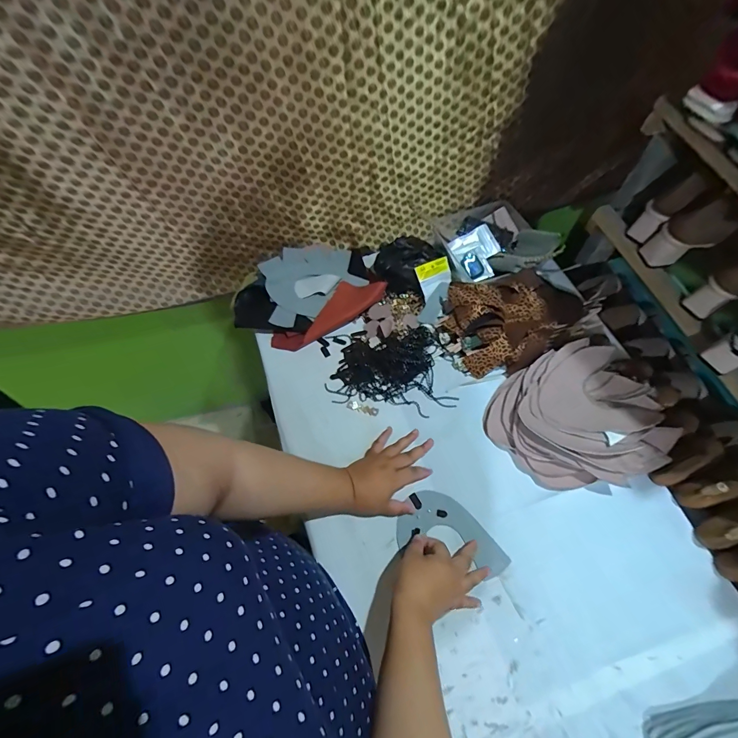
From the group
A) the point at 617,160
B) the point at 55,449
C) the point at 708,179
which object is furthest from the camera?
the point at 617,160

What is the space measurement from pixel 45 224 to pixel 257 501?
2.209 ft

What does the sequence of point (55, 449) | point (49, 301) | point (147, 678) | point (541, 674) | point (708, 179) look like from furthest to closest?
point (49, 301) → point (708, 179) → point (541, 674) → point (55, 449) → point (147, 678)

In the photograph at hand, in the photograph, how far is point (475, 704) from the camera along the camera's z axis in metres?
0.48

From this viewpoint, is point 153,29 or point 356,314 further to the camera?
point 356,314

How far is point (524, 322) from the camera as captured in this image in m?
0.66

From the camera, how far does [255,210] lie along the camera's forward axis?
29.93 inches

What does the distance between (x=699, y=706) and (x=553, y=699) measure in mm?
181

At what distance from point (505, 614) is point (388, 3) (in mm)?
912

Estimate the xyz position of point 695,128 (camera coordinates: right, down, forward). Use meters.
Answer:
(0.455, -0.336, 0.496)

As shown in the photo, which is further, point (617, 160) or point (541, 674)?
point (617, 160)

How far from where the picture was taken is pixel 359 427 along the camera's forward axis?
0.66m

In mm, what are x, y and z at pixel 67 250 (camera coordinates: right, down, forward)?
(-615, -241, 725)

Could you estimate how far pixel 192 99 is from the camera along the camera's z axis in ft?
1.83

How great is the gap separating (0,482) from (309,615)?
0.29m

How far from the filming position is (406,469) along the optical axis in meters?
0.58

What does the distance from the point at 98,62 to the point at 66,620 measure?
677mm

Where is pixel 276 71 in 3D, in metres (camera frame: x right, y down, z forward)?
(-0.145, -0.466, 0.558)

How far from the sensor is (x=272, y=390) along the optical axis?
27.73 inches

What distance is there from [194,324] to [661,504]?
3.699 feet

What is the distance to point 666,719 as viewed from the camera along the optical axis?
46.3cm

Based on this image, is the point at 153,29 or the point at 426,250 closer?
the point at 153,29

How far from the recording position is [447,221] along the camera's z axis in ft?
3.02
